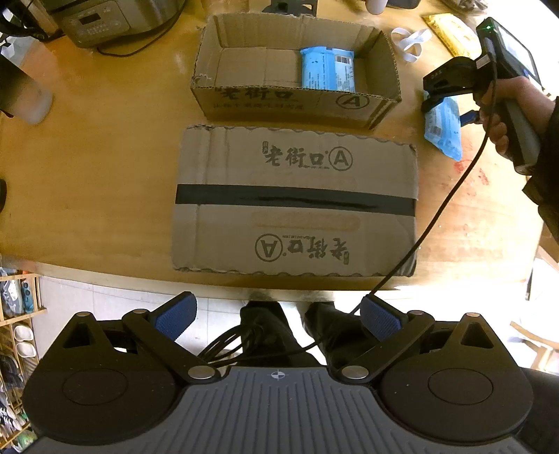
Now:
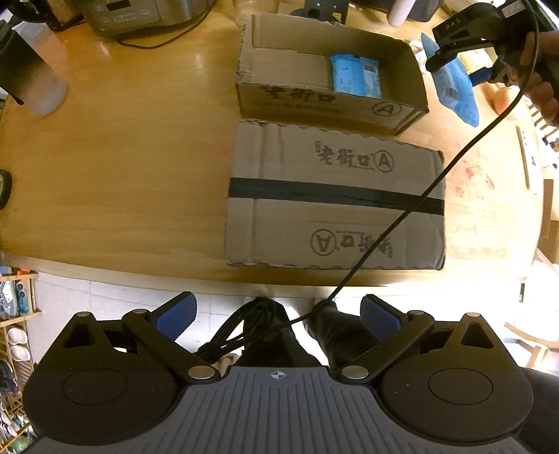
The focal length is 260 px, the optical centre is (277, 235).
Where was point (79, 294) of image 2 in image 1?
[83, 291]
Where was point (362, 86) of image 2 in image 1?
[333, 79]
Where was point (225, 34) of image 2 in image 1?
[195, 36]
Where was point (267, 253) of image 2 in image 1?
[211, 258]
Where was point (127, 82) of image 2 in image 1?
[104, 91]
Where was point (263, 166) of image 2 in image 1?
[208, 171]
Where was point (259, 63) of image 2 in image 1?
[227, 63]
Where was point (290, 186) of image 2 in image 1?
[234, 190]
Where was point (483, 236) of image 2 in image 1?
[475, 236]
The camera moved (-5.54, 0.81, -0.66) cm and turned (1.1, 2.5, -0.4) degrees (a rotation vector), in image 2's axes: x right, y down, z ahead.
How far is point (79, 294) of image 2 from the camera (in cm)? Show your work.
Same point in image 1: (83, 291)
Lens distortion: too large to triangulate
Depth ≈ 93.3 cm
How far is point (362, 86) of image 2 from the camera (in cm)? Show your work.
Same point in image 1: (333, 79)
Lens distortion: too large to triangulate
Depth ≈ 29.8 cm
